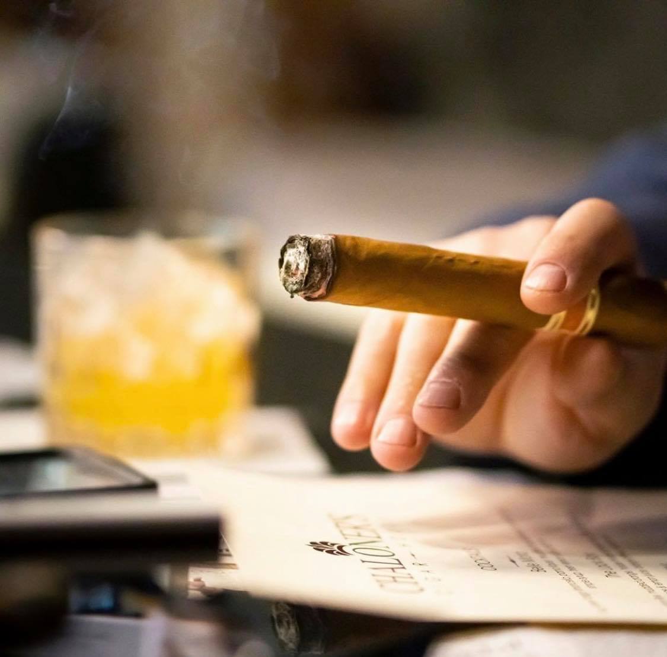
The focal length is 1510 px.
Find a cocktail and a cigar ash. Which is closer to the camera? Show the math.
Cocktail: pixel (144, 333), depth ≈ 62.8 cm
Cigar ash: pixel (308, 265), depth ≈ 41.8 cm
Compare the depths: 41.8 < 62.8
Answer: cigar ash
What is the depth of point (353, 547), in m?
0.459
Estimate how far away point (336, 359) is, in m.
0.789
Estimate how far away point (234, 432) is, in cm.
65.1
